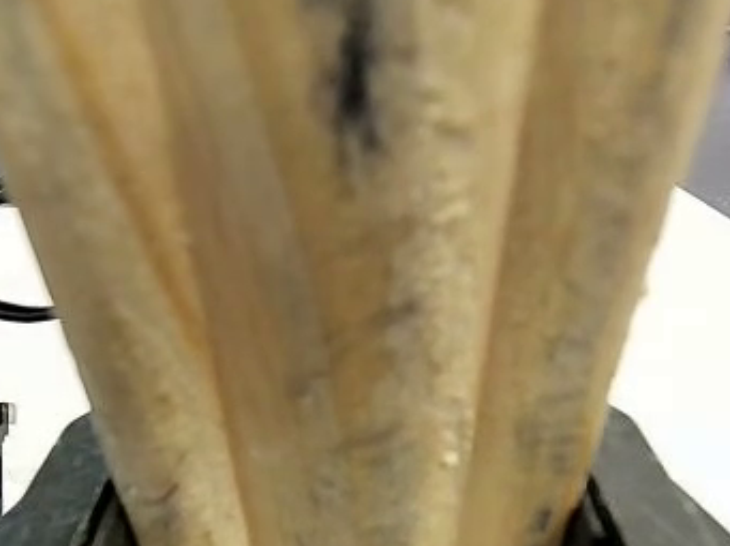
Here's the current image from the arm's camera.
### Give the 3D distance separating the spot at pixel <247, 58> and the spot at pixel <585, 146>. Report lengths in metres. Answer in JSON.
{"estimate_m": 0.036}

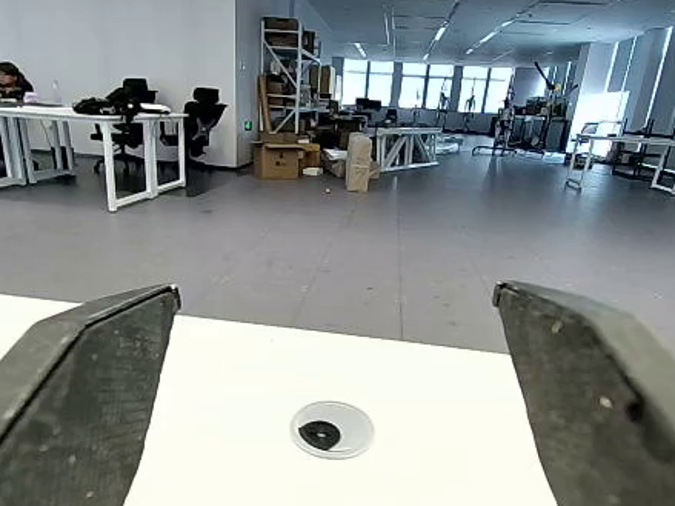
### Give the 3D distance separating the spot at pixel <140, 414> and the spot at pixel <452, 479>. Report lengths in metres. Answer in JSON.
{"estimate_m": 0.261}

